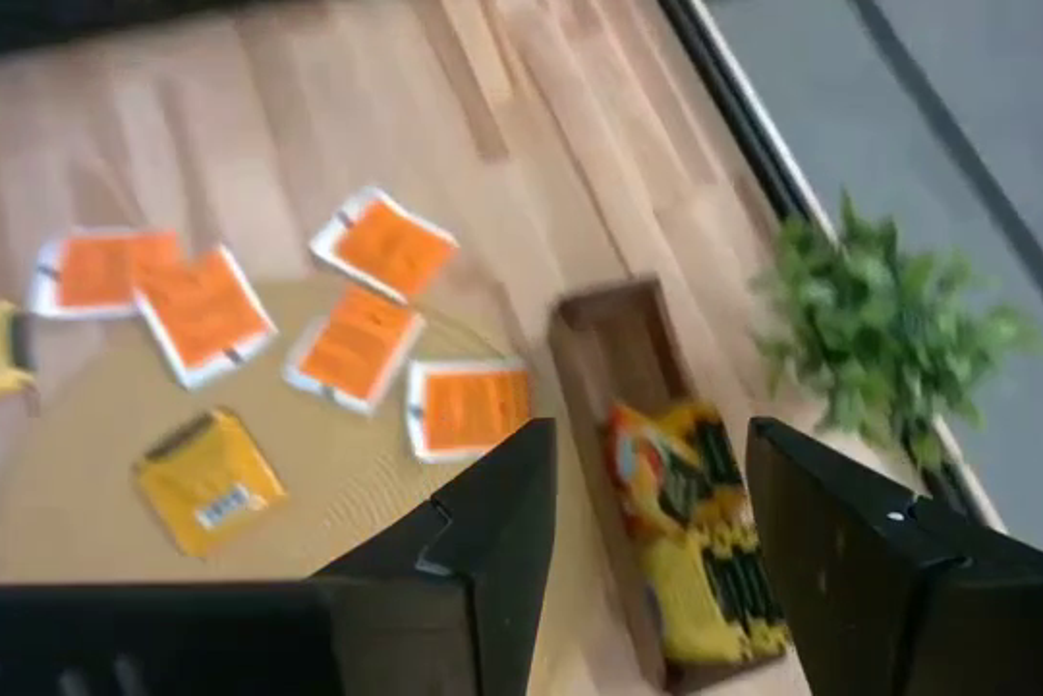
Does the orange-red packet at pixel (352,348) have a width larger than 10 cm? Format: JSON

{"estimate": false}

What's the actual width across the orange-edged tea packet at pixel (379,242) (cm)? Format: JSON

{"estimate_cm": 6.3}

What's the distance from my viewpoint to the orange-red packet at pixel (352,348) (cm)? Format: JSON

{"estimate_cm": 42.9}

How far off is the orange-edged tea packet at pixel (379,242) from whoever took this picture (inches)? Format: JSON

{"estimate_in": 18.1}

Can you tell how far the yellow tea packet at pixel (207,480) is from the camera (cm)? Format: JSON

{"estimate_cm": 39.3}

